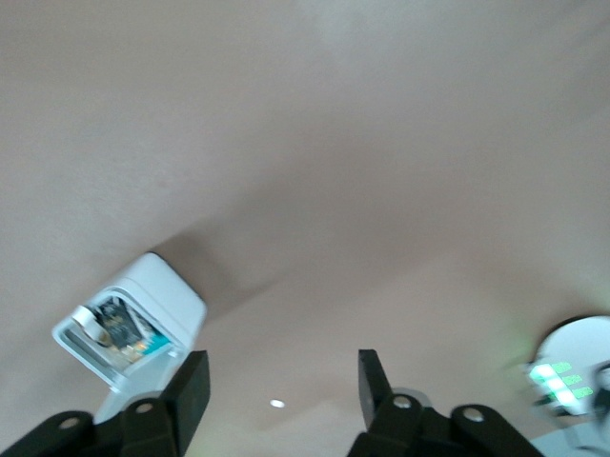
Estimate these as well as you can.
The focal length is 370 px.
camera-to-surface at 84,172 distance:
21.4 inches
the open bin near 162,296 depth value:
21.2 inches
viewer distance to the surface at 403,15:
17.5 inches
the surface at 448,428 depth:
4.1 inches
